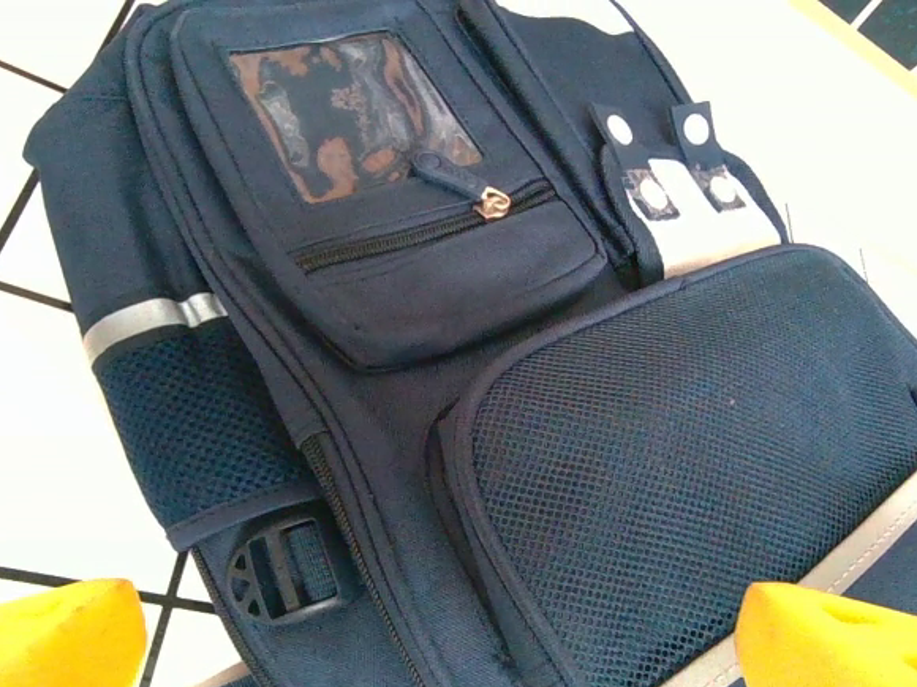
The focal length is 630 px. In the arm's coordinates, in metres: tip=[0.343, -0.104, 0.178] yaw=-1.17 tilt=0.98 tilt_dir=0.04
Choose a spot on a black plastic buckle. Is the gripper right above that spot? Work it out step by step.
Black plastic buckle: pixel (286, 572)
Where the gripper would land: (241, 640)
Error right in the image ≈ 0.009 m
Error up in the image ≈ 0.020 m
Image right, in the arm's axes = (cos(yaw), sin(yaw)) = (cos(-1.17), sin(-1.17)) = (0.390, -0.921)
Image up, in the arm's axes = (-sin(yaw), cos(yaw)) = (0.921, 0.390)
Move = error right × image right + error up × image up = 0.009 × (0.390, -0.921) + 0.020 × (0.921, 0.390) = (0.022, 0.000) m
Target = tip + move = (0.343, -0.104) + (0.022, 0.000) = (0.365, -0.104) m
Distance to move = √(0.022² + 0.000²) = 0.022 m
Lined up (within 0.02 m)? 0.022 ≥ 0.02, so no
